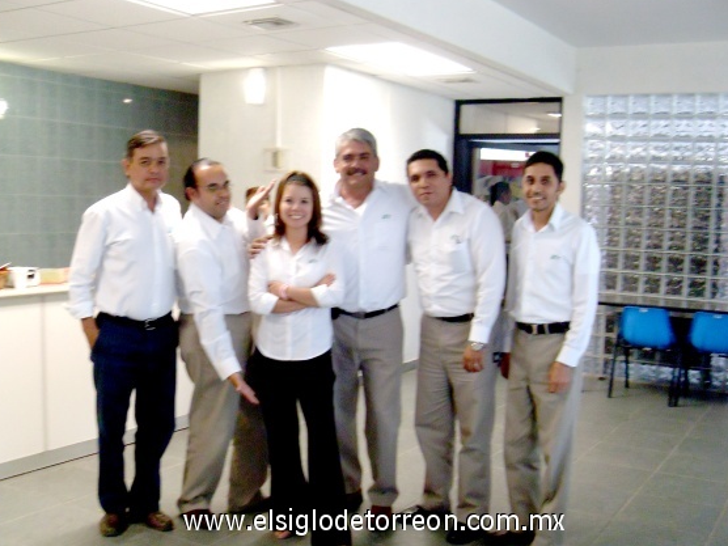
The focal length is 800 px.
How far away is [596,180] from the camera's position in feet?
22.8

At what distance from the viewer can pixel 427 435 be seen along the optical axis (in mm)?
3535

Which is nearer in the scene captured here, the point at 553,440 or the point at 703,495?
the point at 553,440

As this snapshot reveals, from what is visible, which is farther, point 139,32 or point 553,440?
point 139,32

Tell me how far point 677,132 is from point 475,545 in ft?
14.7

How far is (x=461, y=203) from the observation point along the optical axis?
3.43 m

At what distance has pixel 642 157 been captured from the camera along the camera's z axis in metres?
6.77

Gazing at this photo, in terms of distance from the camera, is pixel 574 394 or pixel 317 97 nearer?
pixel 574 394

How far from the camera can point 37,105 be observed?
6529mm

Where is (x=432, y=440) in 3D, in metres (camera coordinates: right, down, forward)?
(0.30, 0.74, 3.52)

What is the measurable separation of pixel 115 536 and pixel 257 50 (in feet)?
10.6

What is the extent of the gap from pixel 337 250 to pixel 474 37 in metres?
2.43

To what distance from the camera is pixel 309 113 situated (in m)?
5.84

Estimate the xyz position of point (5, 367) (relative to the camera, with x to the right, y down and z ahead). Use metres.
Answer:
(-1.84, 0.49, 4.13)

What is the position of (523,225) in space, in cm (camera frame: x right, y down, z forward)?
(67, -20, 336)

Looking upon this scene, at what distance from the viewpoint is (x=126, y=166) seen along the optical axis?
347 centimetres

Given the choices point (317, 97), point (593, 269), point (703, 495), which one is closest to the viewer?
point (593, 269)

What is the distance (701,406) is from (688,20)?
2.89m

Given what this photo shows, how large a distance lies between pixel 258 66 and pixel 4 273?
8.42 feet

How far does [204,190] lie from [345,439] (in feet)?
4.21

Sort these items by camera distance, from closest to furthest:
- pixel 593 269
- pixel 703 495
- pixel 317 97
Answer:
1. pixel 593 269
2. pixel 703 495
3. pixel 317 97

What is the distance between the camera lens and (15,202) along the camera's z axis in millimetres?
6449

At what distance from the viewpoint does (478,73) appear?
19.6ft
